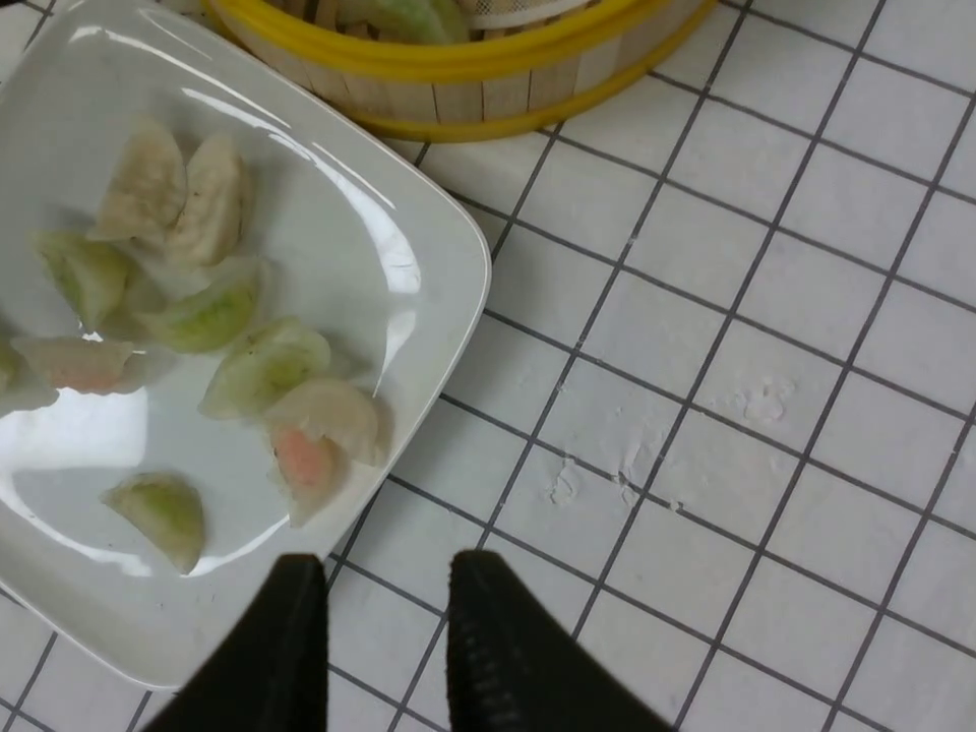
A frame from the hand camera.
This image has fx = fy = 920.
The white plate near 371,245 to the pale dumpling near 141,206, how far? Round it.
That's roughly 10 cm.

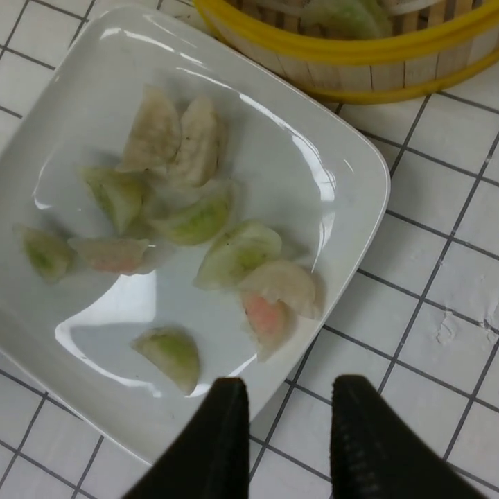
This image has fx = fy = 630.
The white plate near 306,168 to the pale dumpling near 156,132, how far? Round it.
That's roughly 10 cm.

